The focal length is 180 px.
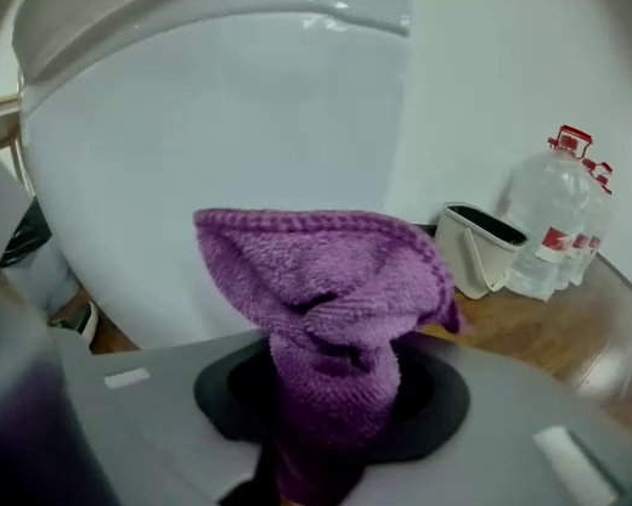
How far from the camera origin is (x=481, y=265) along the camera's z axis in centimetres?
34.5

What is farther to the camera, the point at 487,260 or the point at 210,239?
the point at 487,260

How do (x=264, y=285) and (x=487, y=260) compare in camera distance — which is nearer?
(x=264, y=285)

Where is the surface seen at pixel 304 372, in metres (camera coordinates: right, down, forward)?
(-0.005, 0.048, 0.067)

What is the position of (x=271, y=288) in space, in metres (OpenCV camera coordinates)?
(-0.017, 0.014, 0.069)

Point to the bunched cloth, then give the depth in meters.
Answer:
(326, 292), 0.065 meters

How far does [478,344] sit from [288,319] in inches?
18.47

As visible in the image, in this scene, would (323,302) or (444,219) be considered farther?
(444,219)

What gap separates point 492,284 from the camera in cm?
36.2

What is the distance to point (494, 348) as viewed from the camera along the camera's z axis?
28.3 centimetres

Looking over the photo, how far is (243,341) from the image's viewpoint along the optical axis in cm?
8.2

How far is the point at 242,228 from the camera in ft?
0.208

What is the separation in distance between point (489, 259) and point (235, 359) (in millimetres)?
508

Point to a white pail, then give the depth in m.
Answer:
(481, 248), 0.336 m

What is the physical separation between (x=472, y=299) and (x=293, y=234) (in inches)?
21.61

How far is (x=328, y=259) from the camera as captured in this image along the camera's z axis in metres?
0.065

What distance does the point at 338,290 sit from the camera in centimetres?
6.4

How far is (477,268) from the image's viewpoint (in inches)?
14.06

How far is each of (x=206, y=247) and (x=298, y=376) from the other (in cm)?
6.2
